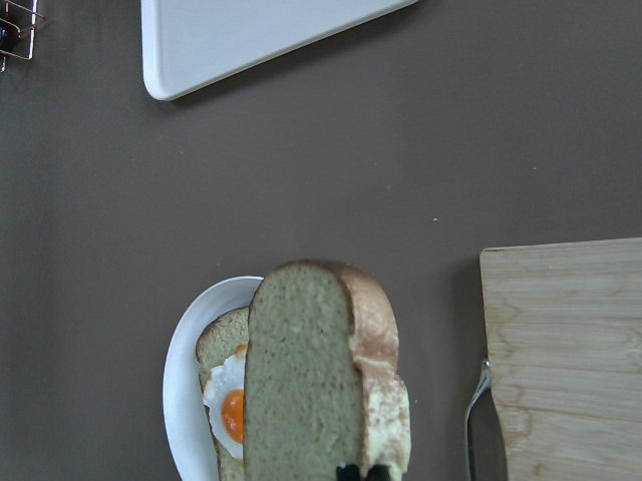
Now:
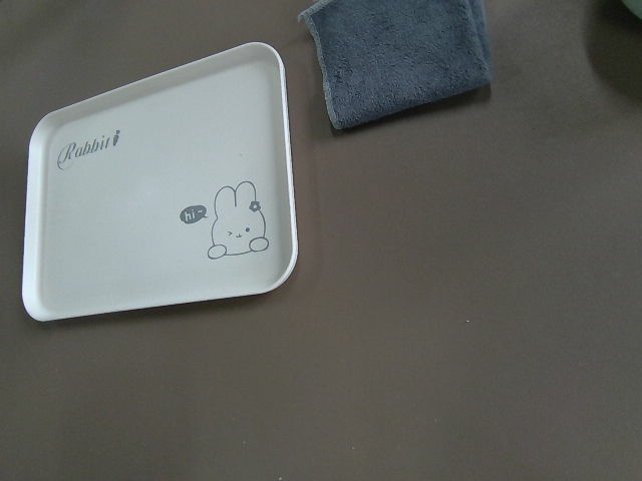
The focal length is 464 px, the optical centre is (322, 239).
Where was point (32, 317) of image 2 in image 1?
[155, 98]
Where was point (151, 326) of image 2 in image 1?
[276, 82]
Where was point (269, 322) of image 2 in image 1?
[419, 43]
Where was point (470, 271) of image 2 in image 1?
out of view
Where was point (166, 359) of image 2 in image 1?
[294, 114]
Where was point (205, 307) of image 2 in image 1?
[337, 46]
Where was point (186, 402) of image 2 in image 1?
[318, 156]
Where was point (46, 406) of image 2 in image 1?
[172, 189]
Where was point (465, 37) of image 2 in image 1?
out of view
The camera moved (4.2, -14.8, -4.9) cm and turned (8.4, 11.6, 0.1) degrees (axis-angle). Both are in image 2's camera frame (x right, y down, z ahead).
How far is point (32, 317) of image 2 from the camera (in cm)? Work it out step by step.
Match in image 1: (155, 98)
Lens distortion: small
Corrected for the turn = (155, 98) rotated by (-8.4, -11.6, -0.1) degrees = (47, 160)
Disparity in y = 160 - 317 = -157 px
Pixels from centre = 160 - 239 = -79 px
Depth = (focal length * move down - pixels from centre * move ahead) / disparity = (464 * (-14.8) - (-79) * (-4.9)) / (-157) = (-6867.2 - 387.1) / (-157) = -7254.3 / (-157) = 46.2 cm
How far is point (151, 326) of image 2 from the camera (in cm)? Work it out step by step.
Match in image 1: (276, 82)
Lens distortion: small
Corrected for the turn = (276, 82) rotated by (-8.4, -11.6, -0.1) degrees = (181, 150)
Disparity in y = 150 - 326 = -176 px
Pixels from centre = 150 - 239 = -89 px
Depth = (focal length * move down - pixels from centre * move ahead) / disparity = (464 * (-14.8) - (-89) * (-4.9)) / (-176) = (-6867.2 - 436.1) / (-176) = -7303.3 / (-176) = 41.5 cm
